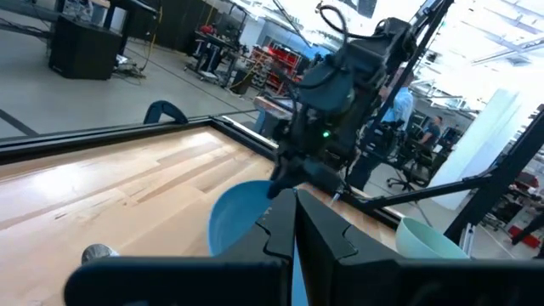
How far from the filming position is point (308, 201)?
0.298ft

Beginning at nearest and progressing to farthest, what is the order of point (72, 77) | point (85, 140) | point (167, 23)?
point (85, 140) < point (72, 77) < point (167, 23)

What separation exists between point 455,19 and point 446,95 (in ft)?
3.86

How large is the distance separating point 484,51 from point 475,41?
0.22 m

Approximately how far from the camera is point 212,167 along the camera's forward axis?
0.58 meters

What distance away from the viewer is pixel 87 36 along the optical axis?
289.2 centimetres

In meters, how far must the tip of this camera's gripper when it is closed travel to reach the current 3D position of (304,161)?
0.29

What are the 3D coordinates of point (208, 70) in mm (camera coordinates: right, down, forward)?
(-1183, -1532, 4958)

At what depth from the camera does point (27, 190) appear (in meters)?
0.31

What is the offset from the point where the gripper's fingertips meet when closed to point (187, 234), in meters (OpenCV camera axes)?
(-0.126, 0.087, 0.257)

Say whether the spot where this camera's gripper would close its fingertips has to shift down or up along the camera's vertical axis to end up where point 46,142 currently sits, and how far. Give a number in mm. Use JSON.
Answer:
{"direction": "up", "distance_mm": 37}

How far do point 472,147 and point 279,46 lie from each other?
3.40 metres

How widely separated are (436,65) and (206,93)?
3.93 metres

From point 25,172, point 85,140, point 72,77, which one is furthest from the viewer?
point 72,77

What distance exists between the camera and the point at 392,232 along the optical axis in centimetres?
70.9

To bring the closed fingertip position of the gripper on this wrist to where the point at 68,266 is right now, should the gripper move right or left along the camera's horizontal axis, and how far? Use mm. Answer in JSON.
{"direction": "left", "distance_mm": 203}

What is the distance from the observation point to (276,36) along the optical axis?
480.0 cm

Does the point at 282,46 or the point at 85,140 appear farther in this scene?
the point at 282,46

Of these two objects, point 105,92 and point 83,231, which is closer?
point 83,231

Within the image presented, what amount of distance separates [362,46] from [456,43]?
519.9cm

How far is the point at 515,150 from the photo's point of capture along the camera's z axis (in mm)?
627

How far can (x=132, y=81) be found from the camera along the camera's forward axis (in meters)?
3.83

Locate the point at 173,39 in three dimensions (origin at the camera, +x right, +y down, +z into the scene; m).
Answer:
(-1.736, -1.997, 4.731)

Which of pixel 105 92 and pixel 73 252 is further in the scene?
pixel 105 92

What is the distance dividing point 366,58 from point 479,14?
5140mm

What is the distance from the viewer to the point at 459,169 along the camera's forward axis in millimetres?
3915

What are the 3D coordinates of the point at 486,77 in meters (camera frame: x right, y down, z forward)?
(3.471, -1.262, 4.447)
